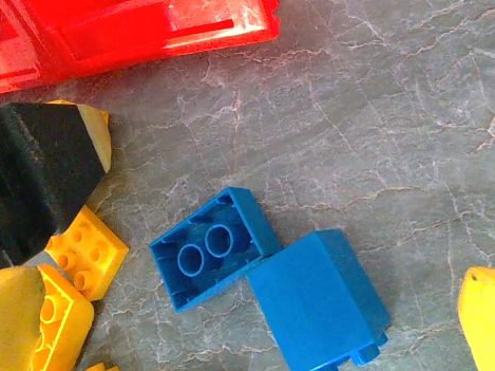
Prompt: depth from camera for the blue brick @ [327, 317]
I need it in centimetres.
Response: 13.4

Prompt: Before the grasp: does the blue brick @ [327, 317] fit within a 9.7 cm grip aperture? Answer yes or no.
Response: yes

